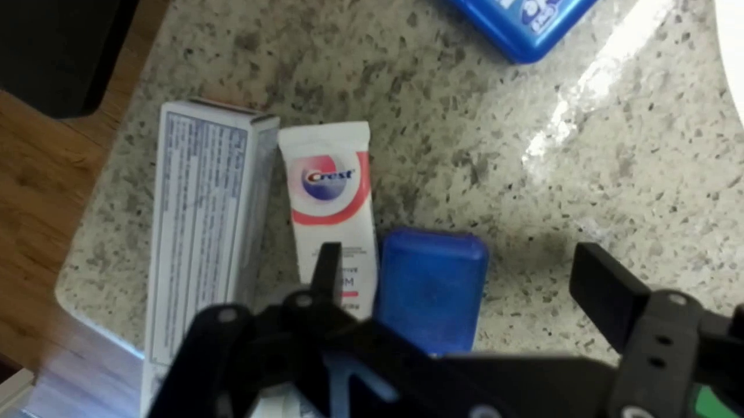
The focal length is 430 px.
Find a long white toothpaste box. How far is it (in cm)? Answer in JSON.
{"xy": [200, 233], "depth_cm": 15.6}
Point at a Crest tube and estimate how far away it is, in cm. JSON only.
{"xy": [328, 200], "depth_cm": 17.2}
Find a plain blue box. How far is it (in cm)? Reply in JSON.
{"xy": [433, 289], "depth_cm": 16.8}
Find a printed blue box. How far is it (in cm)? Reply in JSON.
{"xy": [525, 26], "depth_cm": 13.6}
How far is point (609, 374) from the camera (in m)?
0.088
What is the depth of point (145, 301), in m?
0.202
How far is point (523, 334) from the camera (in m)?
0.185
